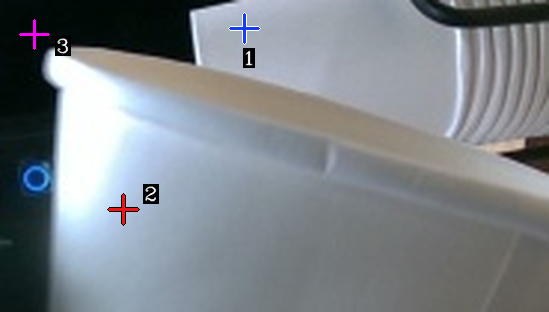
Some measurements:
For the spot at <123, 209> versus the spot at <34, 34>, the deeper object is the spot at <34, 34>.
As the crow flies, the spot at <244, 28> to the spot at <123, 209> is 16.1 cm.
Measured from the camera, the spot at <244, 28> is 22.6 cm away.
